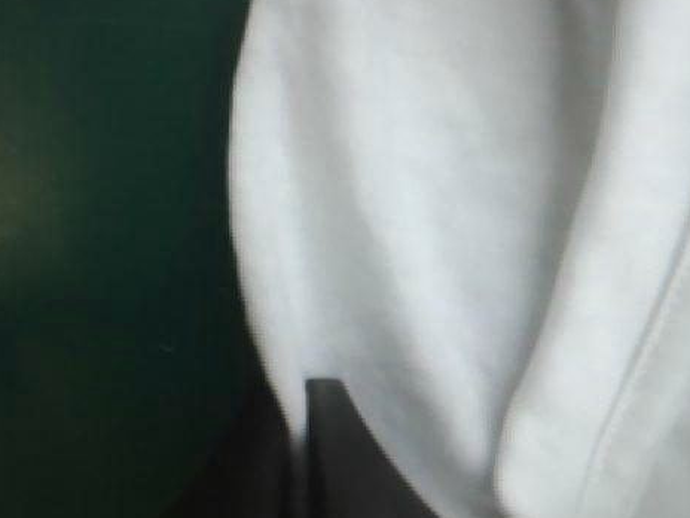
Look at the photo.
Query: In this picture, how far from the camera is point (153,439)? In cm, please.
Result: 11.9 centimeters.
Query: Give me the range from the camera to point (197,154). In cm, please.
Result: 10.5 centimeters.
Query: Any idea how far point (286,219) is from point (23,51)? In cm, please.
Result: 4.4 centimeters.
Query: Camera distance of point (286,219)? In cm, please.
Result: 11.2 centimeters.
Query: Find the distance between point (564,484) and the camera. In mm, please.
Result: 129 millimeters.
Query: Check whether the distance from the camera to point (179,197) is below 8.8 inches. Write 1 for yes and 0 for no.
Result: 1
